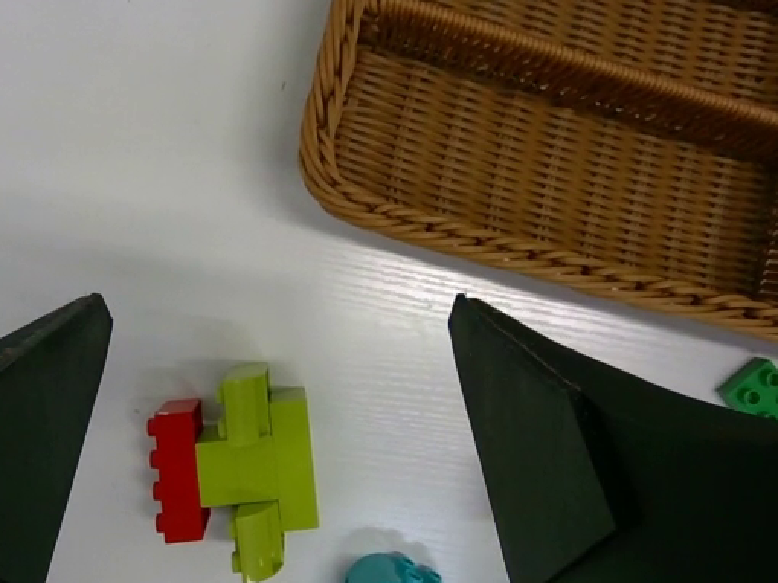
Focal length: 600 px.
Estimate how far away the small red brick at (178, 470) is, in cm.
29.1
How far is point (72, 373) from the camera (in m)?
0.127
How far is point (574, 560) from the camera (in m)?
0.084
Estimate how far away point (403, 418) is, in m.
0.328
